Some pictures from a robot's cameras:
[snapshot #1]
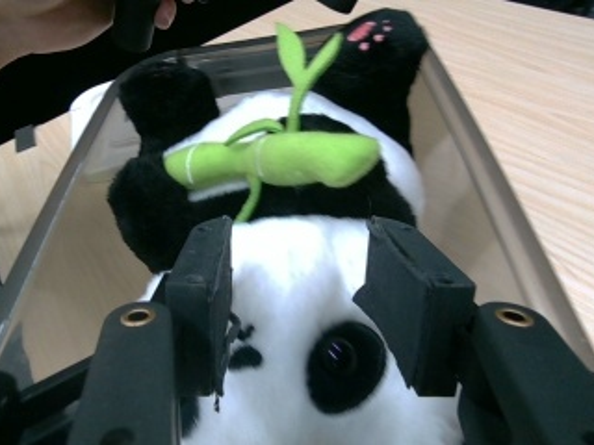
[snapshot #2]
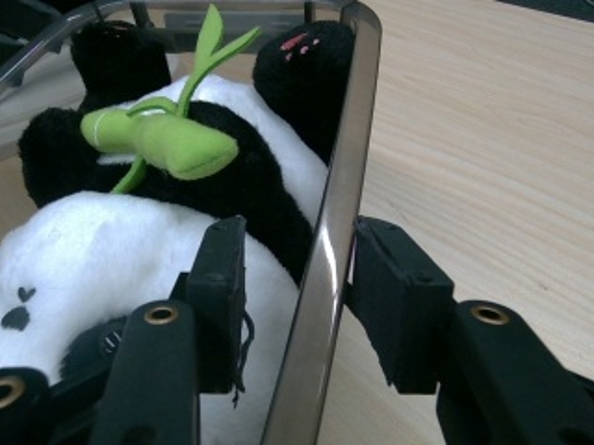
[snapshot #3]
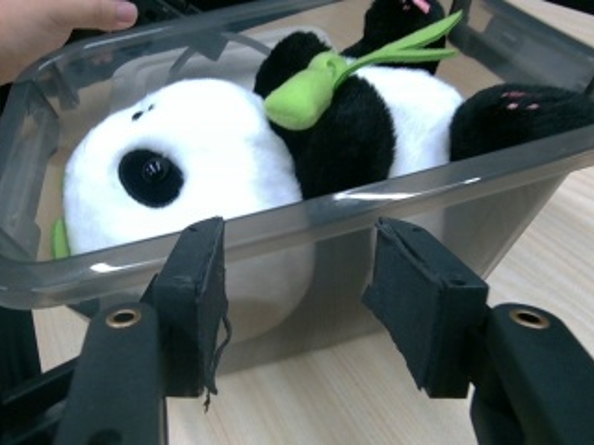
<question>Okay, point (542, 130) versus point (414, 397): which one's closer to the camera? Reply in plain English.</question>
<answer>Point (542, 130) is nearer the lens.</answer>
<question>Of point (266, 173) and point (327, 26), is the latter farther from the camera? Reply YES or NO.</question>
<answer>YES</answer>
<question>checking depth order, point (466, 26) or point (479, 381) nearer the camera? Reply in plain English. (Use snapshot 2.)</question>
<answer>Point (479, 381).</answer>
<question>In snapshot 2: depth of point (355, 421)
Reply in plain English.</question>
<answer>199 mm, roughly.</answer>
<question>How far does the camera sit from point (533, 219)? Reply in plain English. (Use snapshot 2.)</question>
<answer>268 mm.</answer>
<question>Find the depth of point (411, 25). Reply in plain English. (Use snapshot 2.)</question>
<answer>Somewhere near 423 mm.</answer>
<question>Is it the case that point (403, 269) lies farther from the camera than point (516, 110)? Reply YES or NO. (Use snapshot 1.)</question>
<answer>NO</answer>
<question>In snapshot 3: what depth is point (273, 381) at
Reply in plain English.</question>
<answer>214 mm from the camera.</answer>
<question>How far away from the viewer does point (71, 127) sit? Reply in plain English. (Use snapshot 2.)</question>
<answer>Roughly 163 mm from the viewpoint.</answer>
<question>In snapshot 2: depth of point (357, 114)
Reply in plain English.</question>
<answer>That's 141 mm.</answer>
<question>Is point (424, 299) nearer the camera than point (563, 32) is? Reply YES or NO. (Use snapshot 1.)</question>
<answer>YES</answer>
